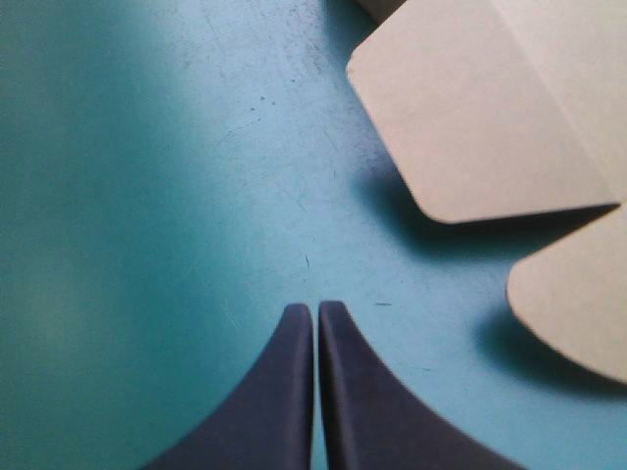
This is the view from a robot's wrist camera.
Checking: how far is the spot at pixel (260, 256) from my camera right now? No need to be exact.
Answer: 298 mm
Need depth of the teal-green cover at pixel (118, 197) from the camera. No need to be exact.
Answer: 331 mm
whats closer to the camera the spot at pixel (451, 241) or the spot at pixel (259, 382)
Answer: the spot at pixel (259, 382)
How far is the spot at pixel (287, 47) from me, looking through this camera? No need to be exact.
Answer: 406 mm
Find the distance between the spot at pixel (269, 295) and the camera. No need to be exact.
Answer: 283 mm
